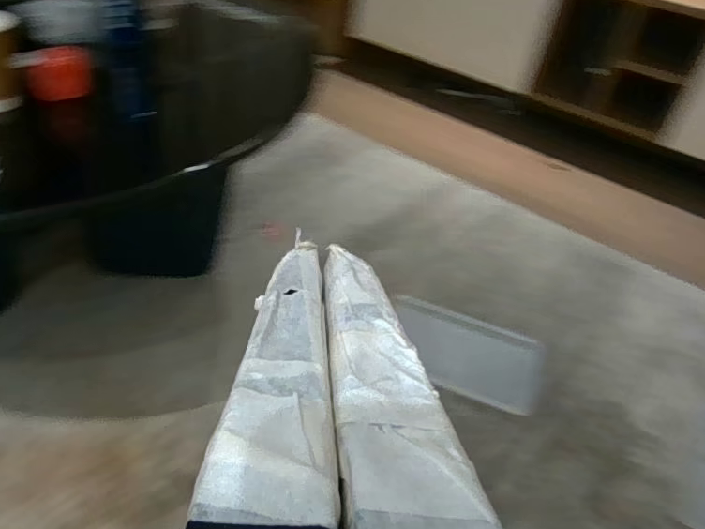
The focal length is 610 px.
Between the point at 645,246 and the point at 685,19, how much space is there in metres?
0.516

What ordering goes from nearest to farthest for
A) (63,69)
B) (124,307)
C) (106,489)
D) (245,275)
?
(63,69) < (106,489) < (124,307) < (245,275)

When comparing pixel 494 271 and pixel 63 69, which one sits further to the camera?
pixel 494 271

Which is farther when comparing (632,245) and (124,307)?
(632,245)

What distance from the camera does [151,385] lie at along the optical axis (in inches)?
36.66

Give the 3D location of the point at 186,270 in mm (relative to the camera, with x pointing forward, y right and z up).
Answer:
(1140, -323, -13)

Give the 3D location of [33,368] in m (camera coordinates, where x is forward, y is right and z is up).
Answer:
(0.915, -0.519, -0.168)

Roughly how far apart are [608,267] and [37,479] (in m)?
1.186

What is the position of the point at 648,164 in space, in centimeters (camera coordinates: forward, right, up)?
(181.0, 79.2, 26.7)

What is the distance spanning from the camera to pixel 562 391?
3.523ft

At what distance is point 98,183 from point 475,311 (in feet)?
2.639

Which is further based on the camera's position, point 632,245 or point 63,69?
point 632,245

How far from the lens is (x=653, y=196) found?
1675 mm

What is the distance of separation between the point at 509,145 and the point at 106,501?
143.6 cm

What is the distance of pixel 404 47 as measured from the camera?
6.369 ft

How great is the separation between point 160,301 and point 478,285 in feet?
2.067

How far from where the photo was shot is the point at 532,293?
4.191 feet

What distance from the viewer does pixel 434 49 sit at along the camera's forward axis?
1887 millimetres

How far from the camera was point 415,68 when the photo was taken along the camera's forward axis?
6.779ft

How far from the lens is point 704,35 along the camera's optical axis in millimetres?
1502

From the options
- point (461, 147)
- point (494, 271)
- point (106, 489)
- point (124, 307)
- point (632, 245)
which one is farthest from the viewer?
point (461, 147)

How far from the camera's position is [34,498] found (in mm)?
749

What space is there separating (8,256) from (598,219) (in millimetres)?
1299
